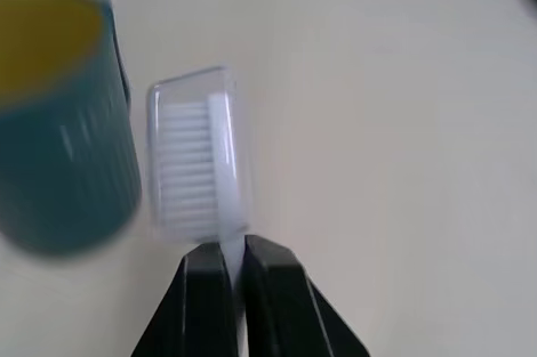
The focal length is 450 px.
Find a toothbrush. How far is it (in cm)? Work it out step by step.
Pixel: (197, 161)
Endpoints: (151, 187), (239, 177)
Span in the image = √((239 - 151)² + (187 - 177)²) = 89 px
Actual span ≈ 2.0 cm
Depth = focal length · actual span / span in the image = 450 · 2.0 / 89 = 10.1 cm
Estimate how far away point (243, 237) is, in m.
0.097
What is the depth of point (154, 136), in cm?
10.4
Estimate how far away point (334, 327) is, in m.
0.067
